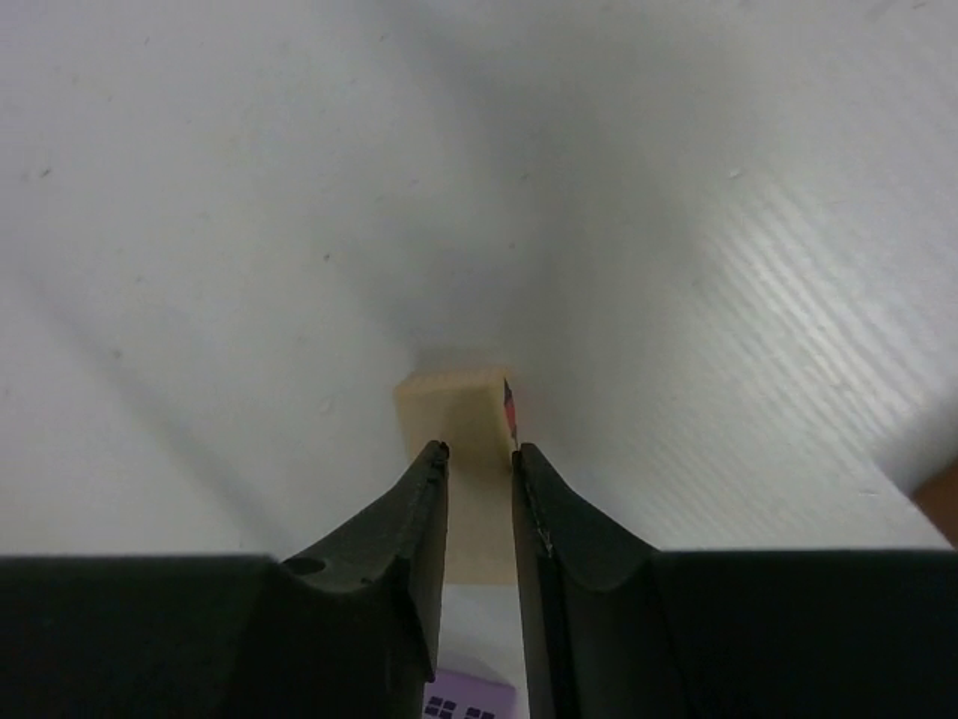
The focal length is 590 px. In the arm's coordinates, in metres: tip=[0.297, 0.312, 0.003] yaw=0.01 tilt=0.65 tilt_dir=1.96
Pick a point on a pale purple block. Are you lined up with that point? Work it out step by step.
Pale purple block: pixel (457, 695)
Where the gripper would land if lowered vertically: (483, 448)
Offset right in the picture ≈ -0.012 m
Offset up in the picture ≈ -0.087 m
Picture right, in the arm's axes = (cos(yaw), sin(yaw)) = (cos(0.01), sin(0.01)) = (1.000, 0.010)
Picture up, in the arm's axes = (-sin(yaw), cos(yaw)) = (-0.010, 1.000)
Move = offset right × picture right + offset up × picture up = -0.012 × (1.000, 0.010) + (-0.087) × (-0.010, 1.000) = (-0.011, -0.087) m
New position = tip + move = (0.297, 0.312) + (-0.011, -0.087) = (0.286, 0.225) m
Length of the move = √((-0.011)² + (-0.087)²) = 0.088 m
Lined up (within 0.02 m)? 0.088 ≥ 0.02, so no
